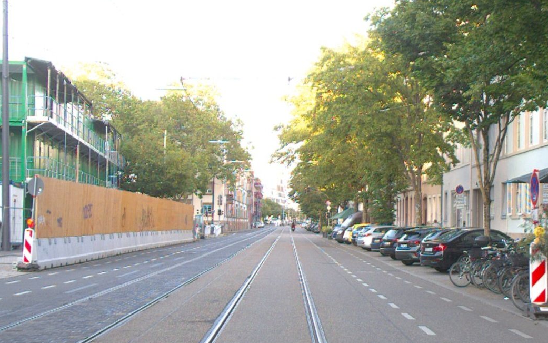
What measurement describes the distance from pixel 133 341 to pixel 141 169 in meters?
67.9

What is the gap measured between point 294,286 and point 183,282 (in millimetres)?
3372

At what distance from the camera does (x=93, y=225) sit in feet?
119

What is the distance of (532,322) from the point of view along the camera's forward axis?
13928mm

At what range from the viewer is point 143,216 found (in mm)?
48916

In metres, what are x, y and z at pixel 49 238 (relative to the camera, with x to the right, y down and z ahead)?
(-7.79, 2.25, 29.86)

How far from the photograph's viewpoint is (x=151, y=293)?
18935 millimetres

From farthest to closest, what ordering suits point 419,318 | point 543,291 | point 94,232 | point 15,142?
point 15,142 → point 94,232 → point 543,291 → point 419,318

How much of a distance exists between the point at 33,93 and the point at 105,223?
30.9 ft

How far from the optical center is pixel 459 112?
90.3ft

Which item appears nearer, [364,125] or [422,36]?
[422,36]

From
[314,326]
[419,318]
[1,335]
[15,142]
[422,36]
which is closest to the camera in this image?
[1,335]

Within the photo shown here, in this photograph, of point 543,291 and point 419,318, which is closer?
point 419,318

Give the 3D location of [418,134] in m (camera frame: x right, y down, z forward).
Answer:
(7.17, -1.77, 42.06)

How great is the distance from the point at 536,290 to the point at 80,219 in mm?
23210

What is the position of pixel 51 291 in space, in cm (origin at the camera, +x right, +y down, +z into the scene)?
(-505, 259, 1941)

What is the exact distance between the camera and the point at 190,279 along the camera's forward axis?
917 inches

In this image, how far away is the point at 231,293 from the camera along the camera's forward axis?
1861 centimetres

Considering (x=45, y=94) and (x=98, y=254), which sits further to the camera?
(x=45, y=94)

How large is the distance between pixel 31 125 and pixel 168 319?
103ft

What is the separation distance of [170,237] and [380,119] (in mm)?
24357

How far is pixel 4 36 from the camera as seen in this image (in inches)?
1525

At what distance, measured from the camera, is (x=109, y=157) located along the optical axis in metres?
64.6
